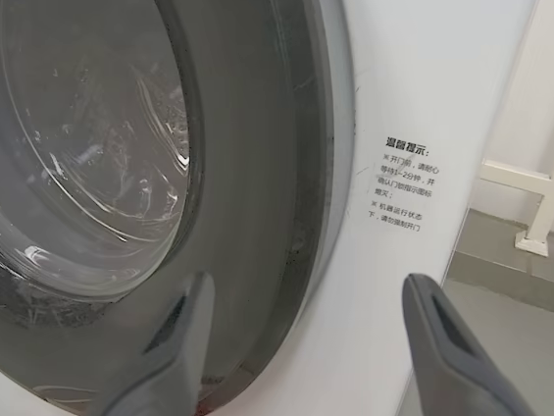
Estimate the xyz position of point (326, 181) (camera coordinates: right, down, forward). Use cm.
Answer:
(2.1, -1.2, 20.9)

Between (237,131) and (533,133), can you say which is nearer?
(237,131)

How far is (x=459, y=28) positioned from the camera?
196 millimetres

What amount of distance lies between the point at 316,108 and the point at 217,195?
0.077 meters

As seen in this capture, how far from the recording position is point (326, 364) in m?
0.297

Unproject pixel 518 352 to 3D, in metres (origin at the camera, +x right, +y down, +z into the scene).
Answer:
(0.407, 0.246, 0.800)

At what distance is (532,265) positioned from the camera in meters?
0.926

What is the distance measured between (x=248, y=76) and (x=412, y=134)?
0.261 feet

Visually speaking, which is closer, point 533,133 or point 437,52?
point 437,52

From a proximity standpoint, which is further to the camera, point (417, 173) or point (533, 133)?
point (533, 133)

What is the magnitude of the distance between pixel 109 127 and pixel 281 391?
0.724 ft

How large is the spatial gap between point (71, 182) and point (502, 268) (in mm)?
803

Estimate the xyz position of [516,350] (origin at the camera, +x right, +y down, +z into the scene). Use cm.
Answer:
(40.5, 24.3, 80.4)

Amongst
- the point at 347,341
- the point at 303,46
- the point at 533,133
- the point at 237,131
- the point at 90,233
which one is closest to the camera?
the point at 303,46

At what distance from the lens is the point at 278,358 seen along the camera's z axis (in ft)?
1.029

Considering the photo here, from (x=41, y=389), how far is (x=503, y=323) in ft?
2.513

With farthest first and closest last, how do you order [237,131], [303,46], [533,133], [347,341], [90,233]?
[533,133], [90,233], [347,341], [237,131], [303,46]

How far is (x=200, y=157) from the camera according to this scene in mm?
247

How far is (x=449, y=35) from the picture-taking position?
199mm

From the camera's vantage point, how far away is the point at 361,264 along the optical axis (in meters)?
0.259

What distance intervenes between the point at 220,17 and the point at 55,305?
27.6cm

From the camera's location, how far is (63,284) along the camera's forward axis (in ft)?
1.260

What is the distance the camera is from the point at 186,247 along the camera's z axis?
274 millimetres
